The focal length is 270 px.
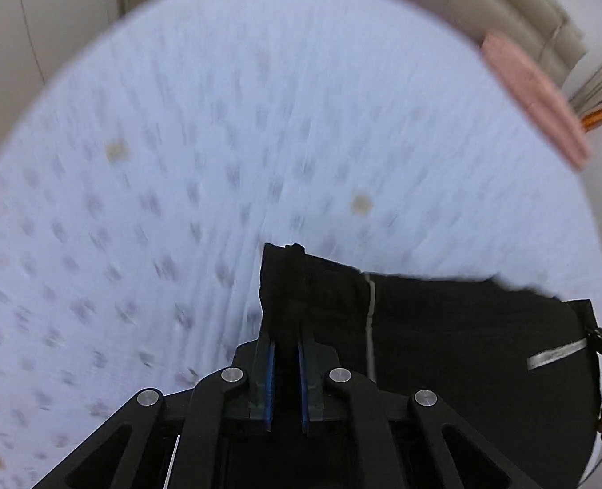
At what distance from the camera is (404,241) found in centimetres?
24.3

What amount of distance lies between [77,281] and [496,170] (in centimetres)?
56.7

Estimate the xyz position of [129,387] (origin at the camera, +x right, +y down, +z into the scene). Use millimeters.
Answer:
(-114, 96, 139)

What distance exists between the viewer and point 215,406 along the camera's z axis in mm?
65

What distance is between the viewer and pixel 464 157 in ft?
1.129

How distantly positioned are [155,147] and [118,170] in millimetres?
39

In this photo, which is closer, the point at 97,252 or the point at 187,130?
the point at 97,252

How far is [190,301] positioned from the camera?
0.174 meters

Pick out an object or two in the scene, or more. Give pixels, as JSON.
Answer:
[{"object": "folded pink cloth", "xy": [534, 96]}, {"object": "large dark garment", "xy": [449, 337]}]

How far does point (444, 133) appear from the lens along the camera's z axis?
35.2 cm

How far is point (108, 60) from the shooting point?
0.236 metres

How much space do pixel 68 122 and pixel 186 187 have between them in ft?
0.573

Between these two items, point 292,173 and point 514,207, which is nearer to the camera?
point 292,173

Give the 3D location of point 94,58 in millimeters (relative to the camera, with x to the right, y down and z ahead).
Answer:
(-283, -264, 232)

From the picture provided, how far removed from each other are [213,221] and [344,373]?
155 millimetres

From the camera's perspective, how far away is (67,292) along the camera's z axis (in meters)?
0.145

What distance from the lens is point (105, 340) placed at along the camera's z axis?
0.145 metres

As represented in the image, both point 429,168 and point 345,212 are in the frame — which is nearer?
point 345,212
